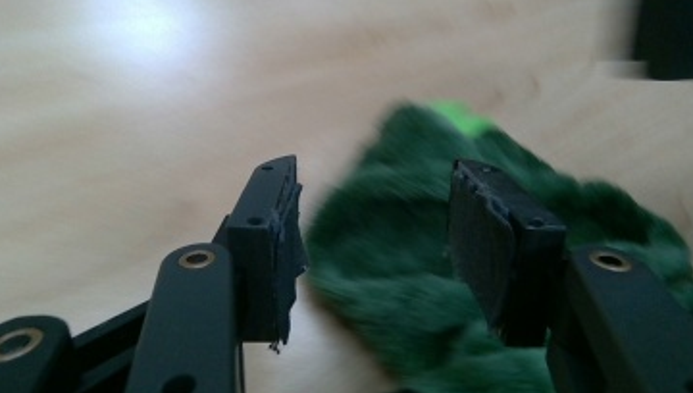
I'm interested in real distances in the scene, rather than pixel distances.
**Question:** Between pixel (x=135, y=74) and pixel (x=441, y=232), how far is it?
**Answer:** 15.0 cm.

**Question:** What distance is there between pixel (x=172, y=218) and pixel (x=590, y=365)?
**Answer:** 13.3 cm.

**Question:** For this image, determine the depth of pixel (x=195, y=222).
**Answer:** 15.2 cm.

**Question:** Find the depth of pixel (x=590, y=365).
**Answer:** 6.7 cm.

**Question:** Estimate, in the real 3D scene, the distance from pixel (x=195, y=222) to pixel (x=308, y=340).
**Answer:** 5.9 cm.

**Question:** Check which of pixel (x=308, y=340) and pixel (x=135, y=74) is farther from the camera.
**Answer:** Pixel (x=135, y=74).

